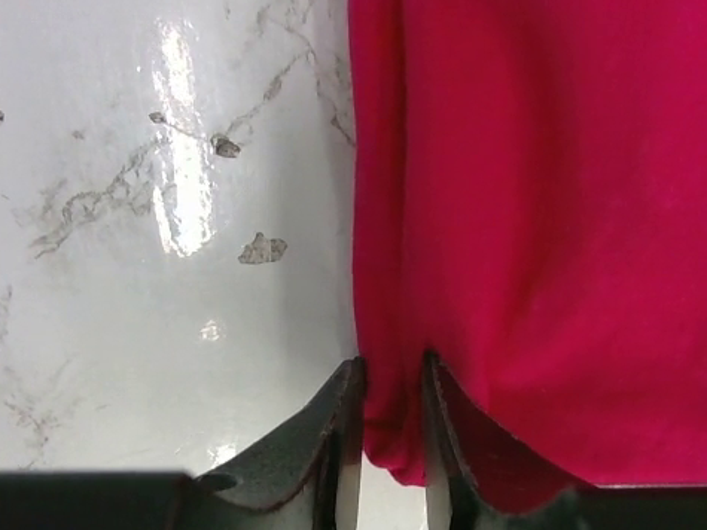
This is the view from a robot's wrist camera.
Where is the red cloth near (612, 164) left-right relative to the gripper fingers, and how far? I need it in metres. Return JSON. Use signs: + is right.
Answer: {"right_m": 0.051}
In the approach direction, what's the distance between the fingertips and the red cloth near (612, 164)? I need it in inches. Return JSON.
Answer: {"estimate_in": 1.1}
